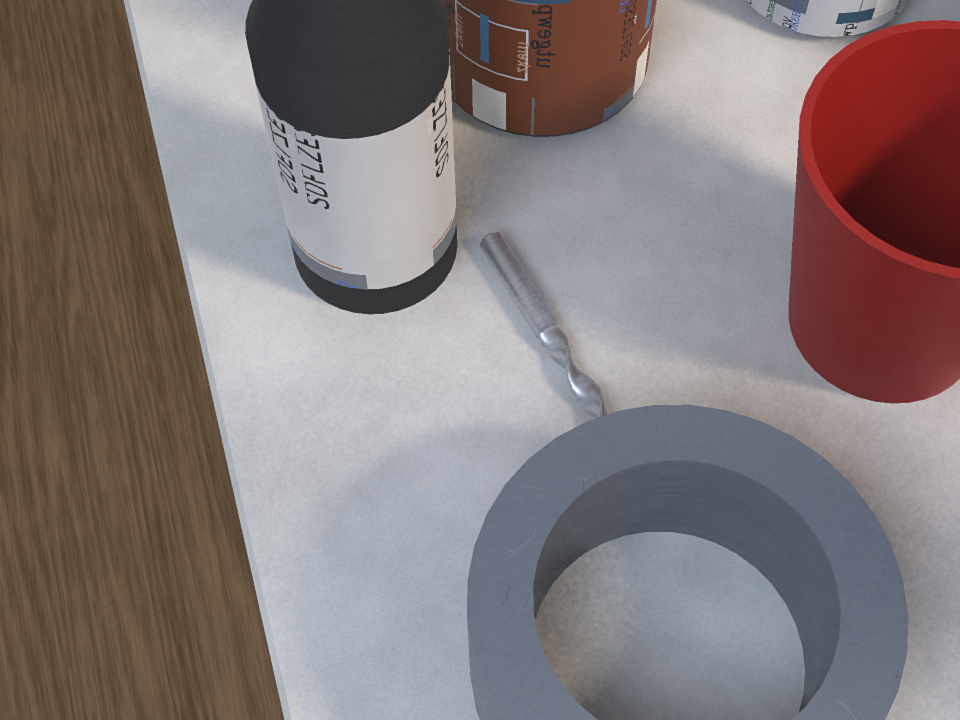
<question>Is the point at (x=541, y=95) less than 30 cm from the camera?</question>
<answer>No</answer>
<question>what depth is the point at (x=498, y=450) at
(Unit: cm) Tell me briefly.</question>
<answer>Looks like 43.6 cm.</answer>
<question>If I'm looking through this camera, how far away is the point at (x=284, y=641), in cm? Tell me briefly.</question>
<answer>Close to 40.8 cm.</answer>
